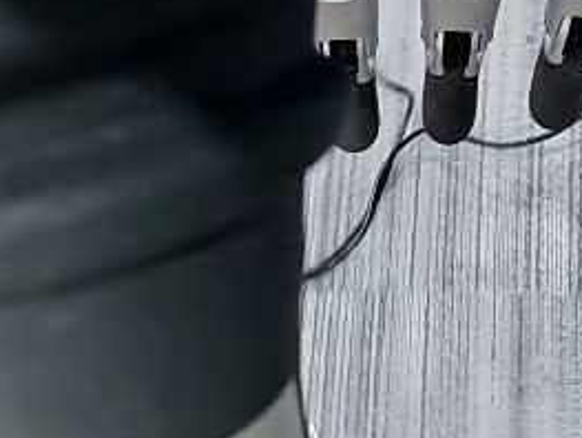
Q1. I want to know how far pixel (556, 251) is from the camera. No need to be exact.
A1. 54 centimeters

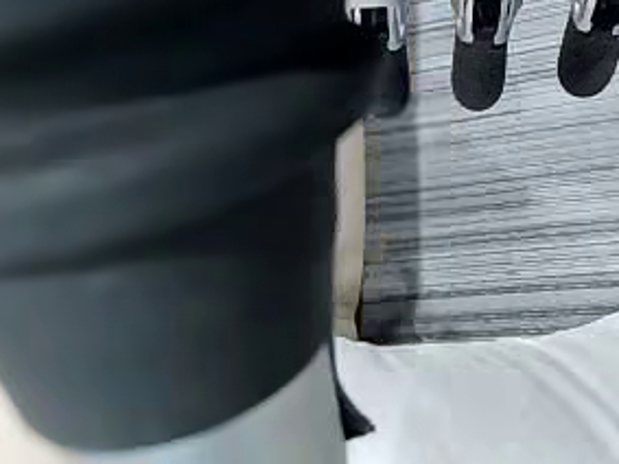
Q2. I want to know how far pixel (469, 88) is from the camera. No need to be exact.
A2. 18 centimeters

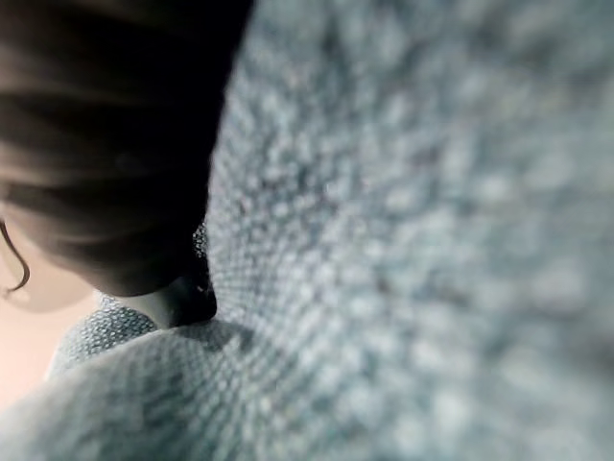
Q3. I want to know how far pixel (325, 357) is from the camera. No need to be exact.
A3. 3 centimeters

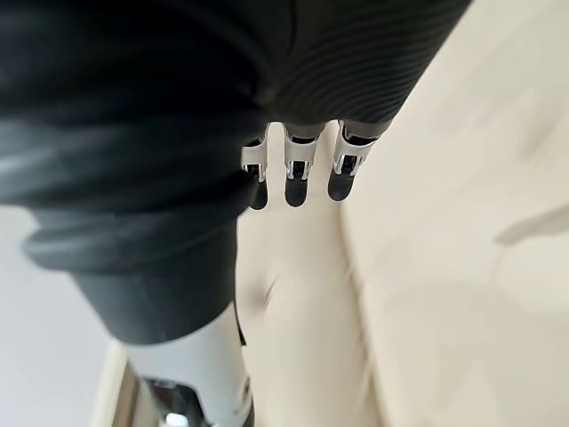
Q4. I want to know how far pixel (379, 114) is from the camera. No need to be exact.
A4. 9 centimeters

